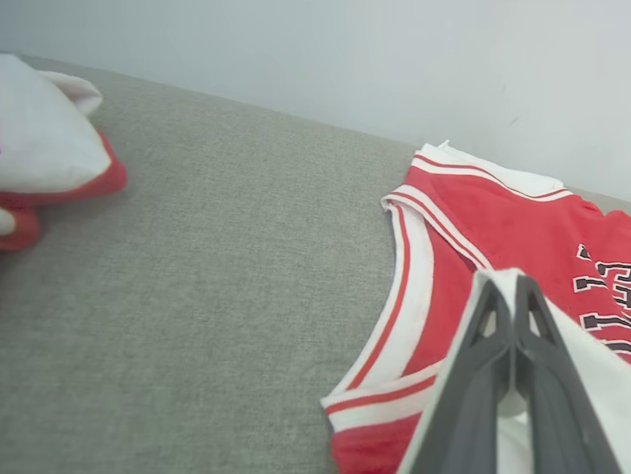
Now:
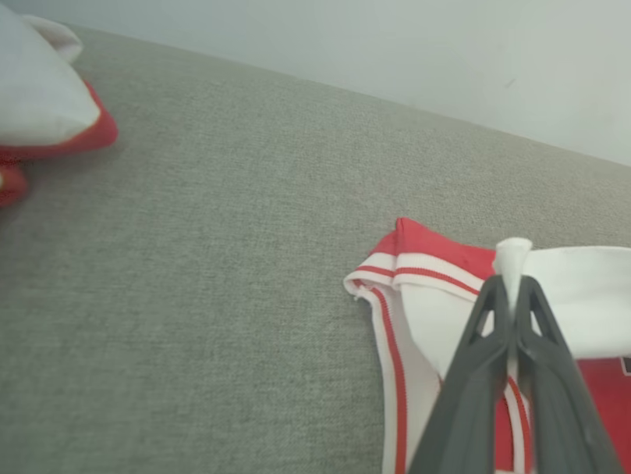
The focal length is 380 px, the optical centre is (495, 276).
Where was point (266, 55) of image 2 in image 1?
[281, 94]
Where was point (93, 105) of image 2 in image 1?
[105, 154]
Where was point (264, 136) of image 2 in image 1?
[267, 180]
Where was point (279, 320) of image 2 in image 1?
[264, 364]
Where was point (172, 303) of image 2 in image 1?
[165, 346]
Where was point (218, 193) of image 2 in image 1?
[218, 237]
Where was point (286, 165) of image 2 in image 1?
[285, 210]
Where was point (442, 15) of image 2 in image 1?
[449, 59]
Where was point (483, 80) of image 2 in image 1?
[488, 119]
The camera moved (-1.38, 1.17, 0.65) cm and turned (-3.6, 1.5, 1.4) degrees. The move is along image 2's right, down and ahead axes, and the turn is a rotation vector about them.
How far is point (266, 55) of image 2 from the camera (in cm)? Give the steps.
Match in image 1: (281, 94)
Lens distortion: too large to triangulate
Depth by eye ≈ 42.8 cm
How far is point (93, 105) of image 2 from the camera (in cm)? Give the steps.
Match in image 1: (105, 154)
Lens distortion: too large to triangulate
Depth by eye ≈ 14.8 cm
